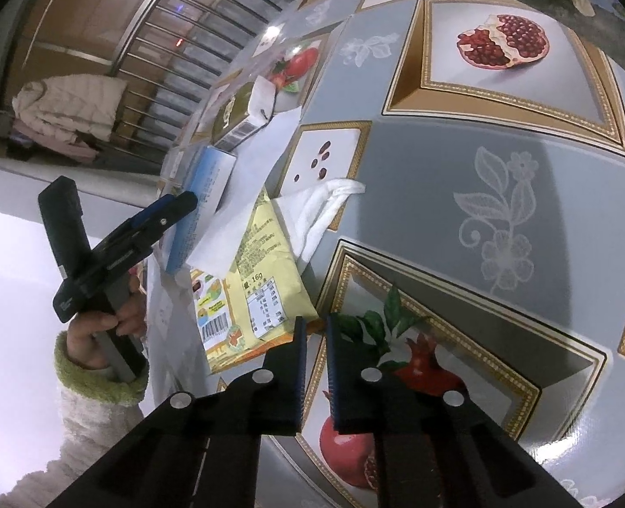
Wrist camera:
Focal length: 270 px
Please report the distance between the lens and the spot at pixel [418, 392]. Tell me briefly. 7.1 centimeters, roughly.
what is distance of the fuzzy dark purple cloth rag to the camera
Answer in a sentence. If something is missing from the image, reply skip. skip
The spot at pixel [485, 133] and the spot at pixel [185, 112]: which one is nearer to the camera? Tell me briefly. Should be the spot at pixel [485, 133].
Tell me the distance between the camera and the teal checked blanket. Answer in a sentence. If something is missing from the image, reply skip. skip
